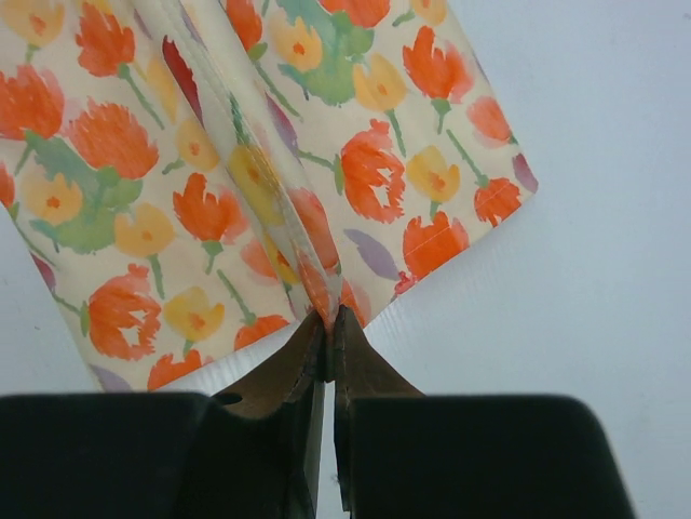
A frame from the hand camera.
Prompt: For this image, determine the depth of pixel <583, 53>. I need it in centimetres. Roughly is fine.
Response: 24

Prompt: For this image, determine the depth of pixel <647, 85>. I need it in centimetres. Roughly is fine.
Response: 25

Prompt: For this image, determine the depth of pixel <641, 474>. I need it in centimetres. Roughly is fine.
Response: 30

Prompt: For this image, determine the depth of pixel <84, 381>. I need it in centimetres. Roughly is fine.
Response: 23

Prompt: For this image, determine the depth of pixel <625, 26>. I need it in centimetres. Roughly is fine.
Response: 24

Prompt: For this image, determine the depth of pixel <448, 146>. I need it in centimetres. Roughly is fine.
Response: 24

